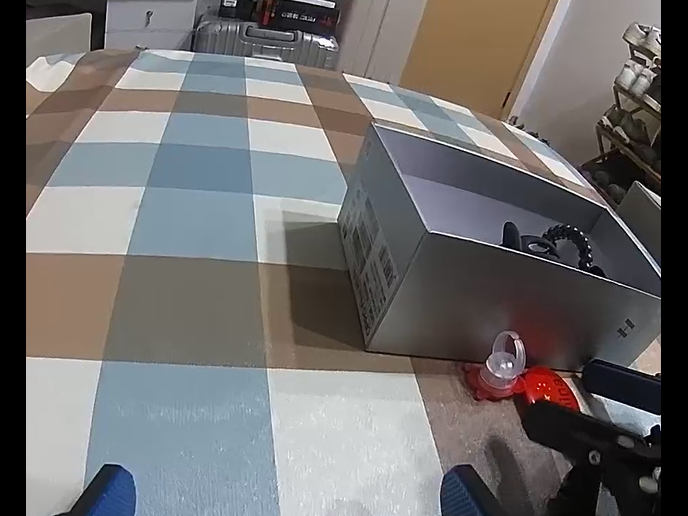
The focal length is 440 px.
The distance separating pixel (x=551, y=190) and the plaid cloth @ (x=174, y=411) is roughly 25cm.
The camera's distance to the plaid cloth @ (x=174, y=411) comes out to 13cm.
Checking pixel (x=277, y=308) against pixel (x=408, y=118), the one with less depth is pixel (x=277, y=308).
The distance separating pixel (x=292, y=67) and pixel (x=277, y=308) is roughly 43cm.
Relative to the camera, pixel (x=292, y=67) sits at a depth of 52cm.
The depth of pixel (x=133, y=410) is 13cm.
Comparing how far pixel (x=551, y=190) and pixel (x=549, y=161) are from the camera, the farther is pixel (x=549, y=161).
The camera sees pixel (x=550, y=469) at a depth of 16cm.
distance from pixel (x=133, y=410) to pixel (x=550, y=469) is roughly 17cm
